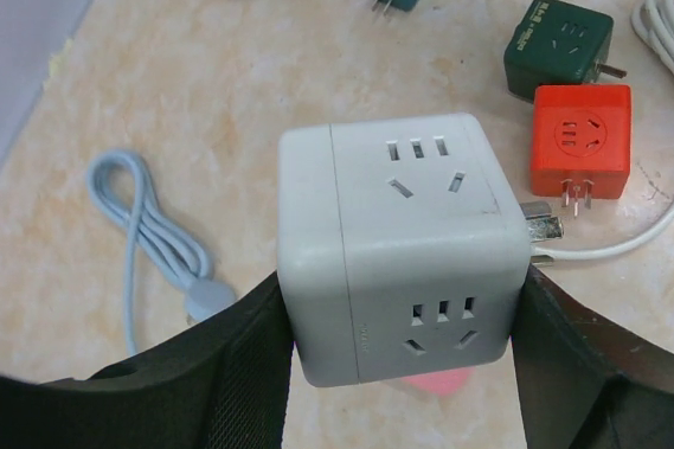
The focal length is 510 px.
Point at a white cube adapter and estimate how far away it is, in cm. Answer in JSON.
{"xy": [405, 235], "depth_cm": 11.2}
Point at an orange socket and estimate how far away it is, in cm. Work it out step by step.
Position in the image: (579, 166)
Opposite edges: (581, 85), (581, 197)
Apparent span = 197 - 85 = 112 px
Physical span: about 7.4 cm
Distance = focal length * physical span / apparent span = 510 * 7.4 / 112 = 33.7 cm
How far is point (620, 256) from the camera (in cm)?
34.8
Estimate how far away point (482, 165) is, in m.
0.128
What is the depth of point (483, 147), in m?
0.133
